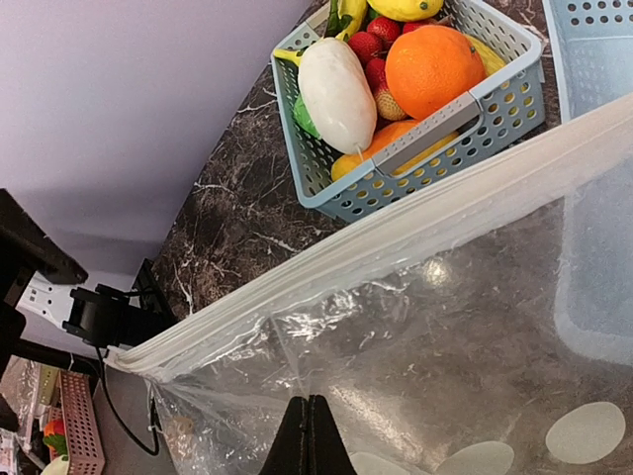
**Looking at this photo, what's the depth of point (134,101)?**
Close to 52.6 centimeters.

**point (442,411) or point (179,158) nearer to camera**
Point (442,411) is nearer.

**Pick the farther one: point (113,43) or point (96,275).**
Point (96,275) is farther.

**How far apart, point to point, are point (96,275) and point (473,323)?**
66.1 centimeters or so.

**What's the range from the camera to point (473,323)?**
21.3 centimeters.

